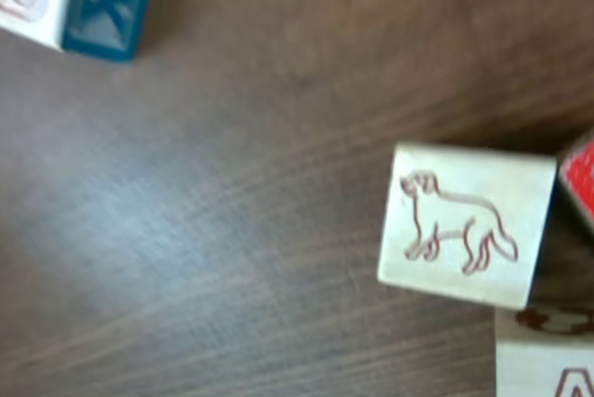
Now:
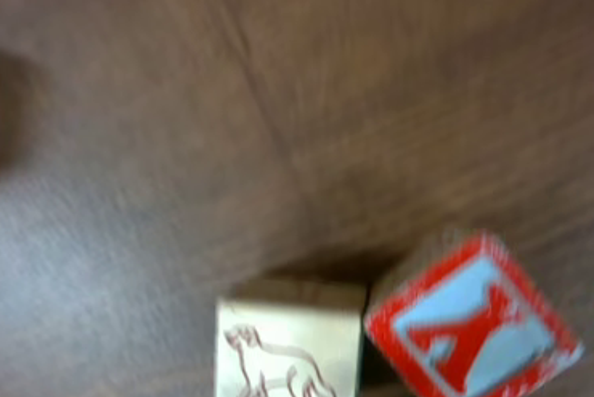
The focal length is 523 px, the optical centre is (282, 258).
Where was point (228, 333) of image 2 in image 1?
[404, 179]
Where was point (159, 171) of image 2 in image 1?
[324, 35]
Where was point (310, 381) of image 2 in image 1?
[489, 233]
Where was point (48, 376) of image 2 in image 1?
[192, 249]
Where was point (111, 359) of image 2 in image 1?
[255, 233]
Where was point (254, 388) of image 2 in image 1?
[425, 239]
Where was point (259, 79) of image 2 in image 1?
out of view
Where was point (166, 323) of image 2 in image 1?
[315, 197]
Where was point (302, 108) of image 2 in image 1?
out of view
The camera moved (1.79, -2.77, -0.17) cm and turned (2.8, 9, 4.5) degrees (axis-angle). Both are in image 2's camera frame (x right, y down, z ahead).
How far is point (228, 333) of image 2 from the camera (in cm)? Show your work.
Same point in image 1: (404, 179)
Lens distortion: small
Corrected for the turn = (404, 179) rotated by (-2.8, -9, -4.5) degrees = (314, 201)
Disparity in y = 201 - 333 = -132 px
Pixels from centre = 201 - 258 = -57 px
Depth = (focal length × move down - pixels from centre × move ahead) / disparity = (523 × (-2.77) - (-57) × (-0.17)) / (-132) = (-1448.71 - 9.69) / (-132) = -1458.4 / (-132) = 11.0 cm
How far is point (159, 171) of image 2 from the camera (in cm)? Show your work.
Same point in image 1: (324, 35)
Lens distortion: small
Corrected for the turn = (324, 35) rotated by (-2.8, -9, -4.5) degrees = (225, 65)
Disparity in y = 65 - 171 = -106 px
Pixels from centre = 65 - 258 = -193 px
Depth = (focal length × move down - pixels from centre × move ahead) / disparity = (523 × (-2.77) - (-193) × (-0.17)) / (-106) = (-1448.71 - 32.81) / (-106) = -1481.52 / (-106) = 14.0 cm
